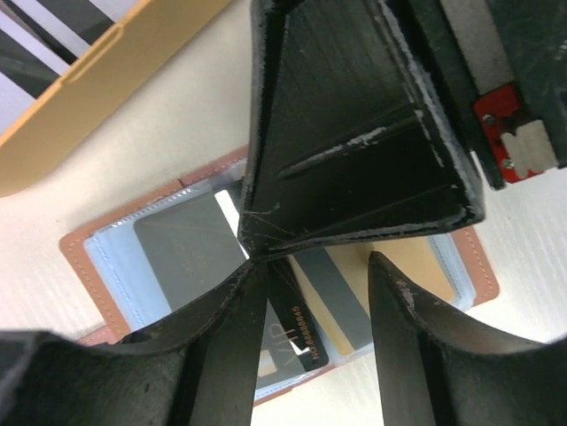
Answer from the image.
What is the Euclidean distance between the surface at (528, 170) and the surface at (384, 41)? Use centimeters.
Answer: Around 3.7 centimeters.
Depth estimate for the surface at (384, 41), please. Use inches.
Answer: Around 2.9 inches.
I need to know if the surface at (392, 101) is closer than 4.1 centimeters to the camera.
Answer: No.
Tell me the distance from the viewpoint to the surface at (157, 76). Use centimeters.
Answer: Around 16.3 centimeters.
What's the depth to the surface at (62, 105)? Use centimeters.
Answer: Around 13.0 centimeters.
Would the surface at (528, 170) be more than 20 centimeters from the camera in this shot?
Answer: No.
